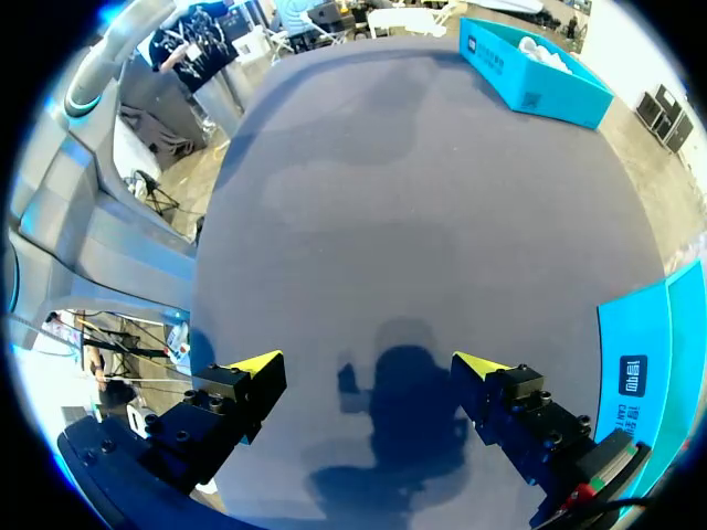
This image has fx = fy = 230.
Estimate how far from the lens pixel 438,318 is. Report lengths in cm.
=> about 25.3 cm
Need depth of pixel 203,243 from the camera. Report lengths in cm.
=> about 34.5 cm
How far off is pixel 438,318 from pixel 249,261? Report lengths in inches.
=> about 10.8 in
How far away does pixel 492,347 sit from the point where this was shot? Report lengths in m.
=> about 0.232 m
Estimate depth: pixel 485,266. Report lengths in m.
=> about 0.260 m
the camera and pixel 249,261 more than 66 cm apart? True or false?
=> false
